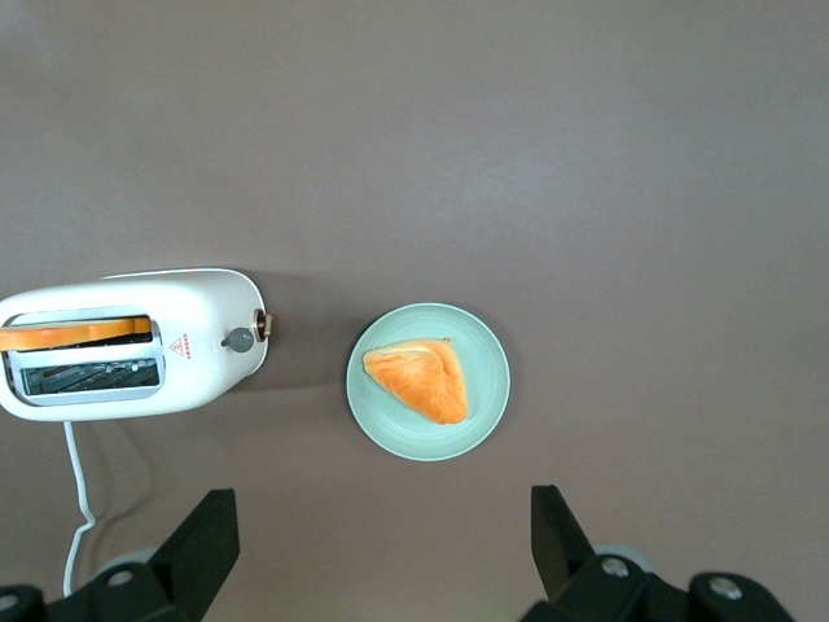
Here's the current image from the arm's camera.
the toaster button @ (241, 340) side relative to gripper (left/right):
Left
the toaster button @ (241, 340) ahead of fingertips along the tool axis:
32.5 cm
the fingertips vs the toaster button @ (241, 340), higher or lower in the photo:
Lower
